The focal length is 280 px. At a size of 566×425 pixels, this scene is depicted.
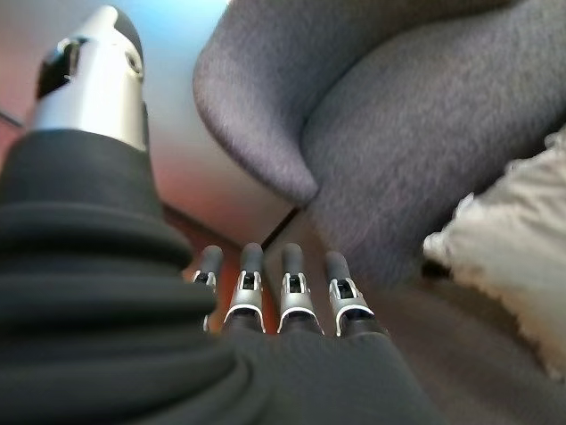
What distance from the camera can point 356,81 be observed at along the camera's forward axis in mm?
738

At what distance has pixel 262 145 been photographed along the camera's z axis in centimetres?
60.4

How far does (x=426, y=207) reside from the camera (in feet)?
1.447

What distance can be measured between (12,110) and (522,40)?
1279mm

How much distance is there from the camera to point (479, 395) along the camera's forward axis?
568 millimetres

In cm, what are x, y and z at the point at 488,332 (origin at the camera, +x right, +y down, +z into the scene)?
(39.7, 23.2, 60.2)

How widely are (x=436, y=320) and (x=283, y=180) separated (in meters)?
0.461

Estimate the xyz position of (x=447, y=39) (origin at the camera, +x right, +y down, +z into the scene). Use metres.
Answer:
(0.320, -0.339, 0.564)

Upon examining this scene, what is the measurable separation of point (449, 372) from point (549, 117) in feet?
1.622

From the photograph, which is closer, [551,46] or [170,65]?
[551,46]

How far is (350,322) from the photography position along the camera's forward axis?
0.357 feet

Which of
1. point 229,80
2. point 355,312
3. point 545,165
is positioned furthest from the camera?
point 229,80

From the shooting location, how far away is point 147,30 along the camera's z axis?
832 millimetres

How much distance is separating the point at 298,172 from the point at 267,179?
73mm

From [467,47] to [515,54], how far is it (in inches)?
3.67

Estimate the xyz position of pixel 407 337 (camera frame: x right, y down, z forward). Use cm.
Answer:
(28.1, 28.4, 68.9)

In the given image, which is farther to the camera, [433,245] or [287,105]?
[287,105]

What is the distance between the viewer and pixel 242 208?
3.966 feet

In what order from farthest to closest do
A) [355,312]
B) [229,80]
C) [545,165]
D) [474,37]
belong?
[229,80] → [474,37] → [545,165] → [355,312]

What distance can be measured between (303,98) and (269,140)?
0.906ft

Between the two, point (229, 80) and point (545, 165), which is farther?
point (229, 80)

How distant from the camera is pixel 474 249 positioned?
1.283 feet

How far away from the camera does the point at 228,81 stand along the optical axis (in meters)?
0.718
